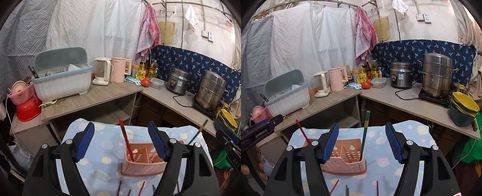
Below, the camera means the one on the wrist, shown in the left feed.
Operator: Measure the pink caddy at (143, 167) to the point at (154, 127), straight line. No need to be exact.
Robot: Around 0.18 meters.
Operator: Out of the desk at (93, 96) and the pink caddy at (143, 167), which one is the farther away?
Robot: The desk.
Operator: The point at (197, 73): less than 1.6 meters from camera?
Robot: Yes.
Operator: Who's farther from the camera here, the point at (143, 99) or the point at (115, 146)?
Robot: The point at (143, 99).
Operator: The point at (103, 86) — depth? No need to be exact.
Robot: Around 0.76 meters.
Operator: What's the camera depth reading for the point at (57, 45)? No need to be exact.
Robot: Around 0.51 meters.
